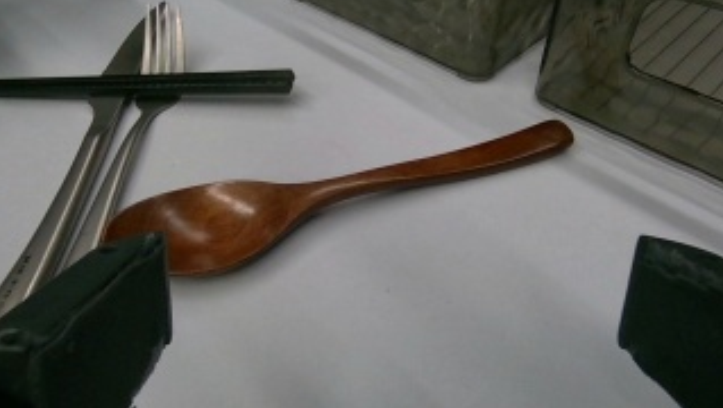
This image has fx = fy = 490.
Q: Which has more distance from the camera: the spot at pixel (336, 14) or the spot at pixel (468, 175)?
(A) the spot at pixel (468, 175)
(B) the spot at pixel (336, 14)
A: (B) the spot at pixel (336, 14)
